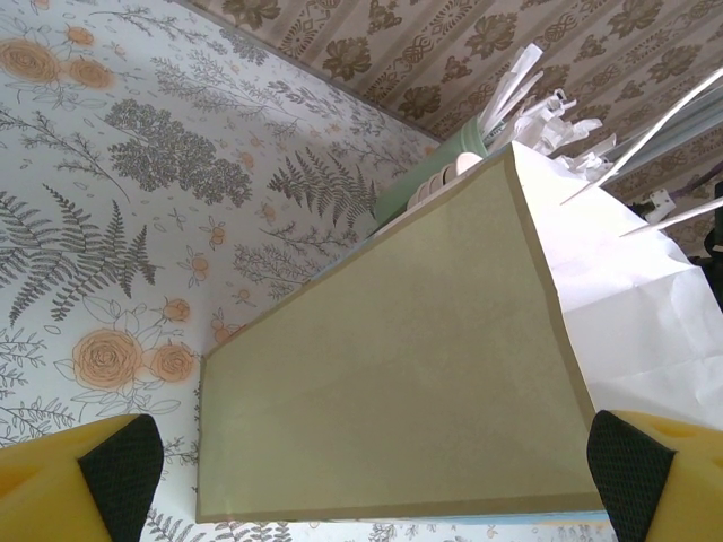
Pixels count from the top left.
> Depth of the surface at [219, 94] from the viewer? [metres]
0.444 m
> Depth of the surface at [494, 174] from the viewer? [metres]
0.145 m
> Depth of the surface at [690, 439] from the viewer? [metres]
0.075 m
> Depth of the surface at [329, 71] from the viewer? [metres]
0.606 m
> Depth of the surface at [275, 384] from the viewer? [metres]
0.235 m
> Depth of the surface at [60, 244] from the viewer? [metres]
0.294 m
